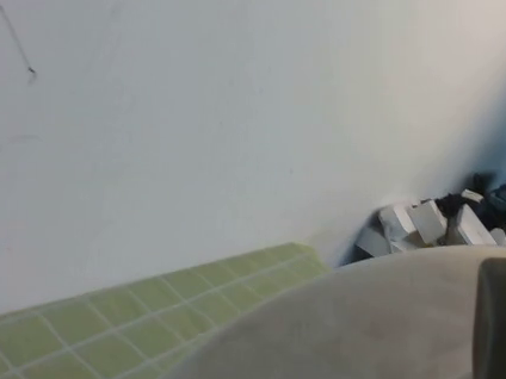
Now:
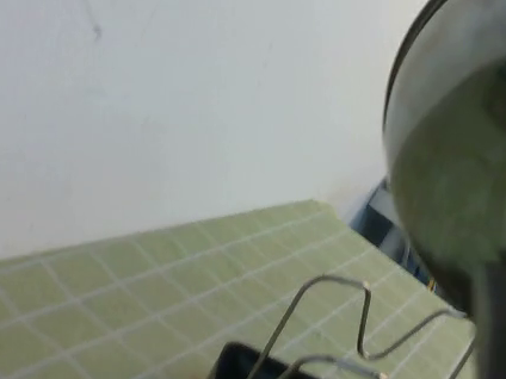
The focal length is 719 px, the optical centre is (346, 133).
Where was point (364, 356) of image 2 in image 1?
out of view
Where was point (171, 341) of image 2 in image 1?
out of view
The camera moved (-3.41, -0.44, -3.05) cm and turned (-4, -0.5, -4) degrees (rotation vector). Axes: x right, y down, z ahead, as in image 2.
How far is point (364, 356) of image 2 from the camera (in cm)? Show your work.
Match in image 1: out of view, so can't triangulate
Estimated depth ~ 69.9 cm
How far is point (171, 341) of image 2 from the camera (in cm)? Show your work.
Match in image 1: out of view, so can't triangulate
Estimated depth ~ 56.6 cm
